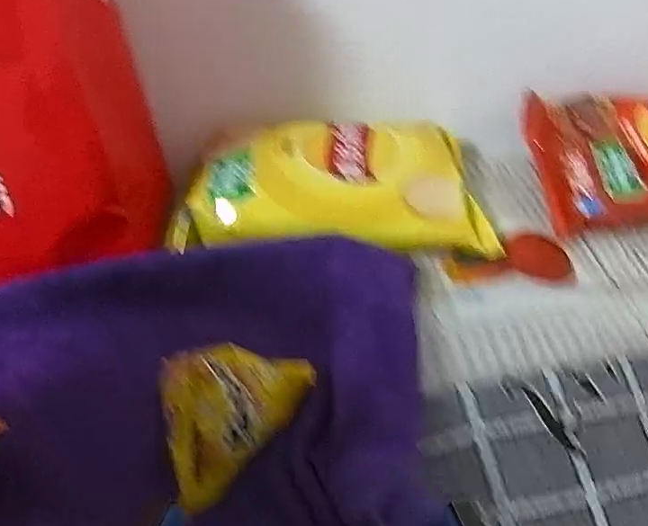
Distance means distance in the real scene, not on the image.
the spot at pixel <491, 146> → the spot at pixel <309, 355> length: 252 millimetres
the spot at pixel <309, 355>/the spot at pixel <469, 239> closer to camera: The spot at pixel <309, 355>
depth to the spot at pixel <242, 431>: 211 millimetres
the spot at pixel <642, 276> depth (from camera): 314 millimetres
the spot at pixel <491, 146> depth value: 422 millimetres
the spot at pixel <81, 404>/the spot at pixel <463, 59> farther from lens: The spot at pixel <463, 59>
